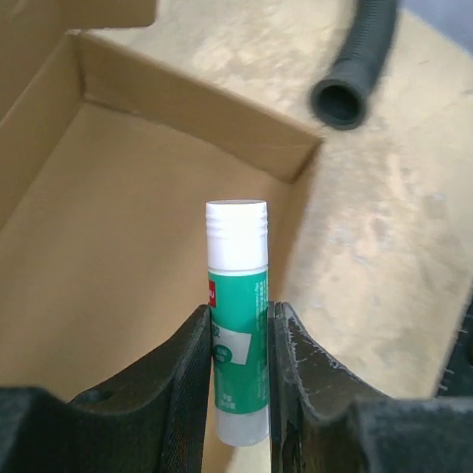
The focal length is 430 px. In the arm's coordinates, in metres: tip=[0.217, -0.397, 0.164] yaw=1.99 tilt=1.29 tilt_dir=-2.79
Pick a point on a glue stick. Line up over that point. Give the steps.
Glue stick: at (236, 217)
Spot straight below the gripper: (247, 308)
Offset right in the picture ≈ -0.009 m
Offset up in the picture ≈ 0.022 m
Picture right, in the arm's axes = (cos(yaw), sin(yaw)) = (cos(1.99), sin(1.99)) = (-0.407, 0.913)
Picture up, in the arm's axes = (-sin(yaw), cos(yaw)) = (-0.913, -0.407)
Move = offset right * picture right + offset up * picture up = -0.009 * (-0.407, 0.913) + 0.022 * (-0.913, -0.407) = (-0.016, -0.017) m
Target = tip + move = (0.217, -0.397) + (-0.016, -0.017) = (0.201, -0.414) m
Length of the move = sqrt((-0.016)^2 + (-0.017)^2) = 0.023 m
Lined up to begin with (within 0.02 m)? 0.023 >= 0.02, so no
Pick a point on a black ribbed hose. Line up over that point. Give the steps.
Black ribbed hose: at (342, 91)
Spot straight below the gripper: (247, 308)
Offset right in the picture ≈ 0.105 m
Offset up in the picture ≈ 0.241 m
Picture right, in the arm's axes = (cos(yaw), sin(yaw)) = (cos(1.99), sin(1.99)) = (-0.407, 0.913)
Picture up, in the arm's axes = (-sin(yaw), cos(yaw)) = (-0.913, -0.407)
Move = offset right * picture right + offset up * picture up = 0.105 * (-0.407, 0.913) + 0.241 * (-0.913, -0.407) = (-0.263, -0.002) m
Target = tip + move = (0.217, -0.397) + (-0.263, -0.002) = (-0.046, -0.399) m
Length of the move = sqrt((-0.263)^2 + (-0.002)^2) = 0.263 m
Lined up to begin with (within 0.02 m)? 0.263 >= 0.02, so no
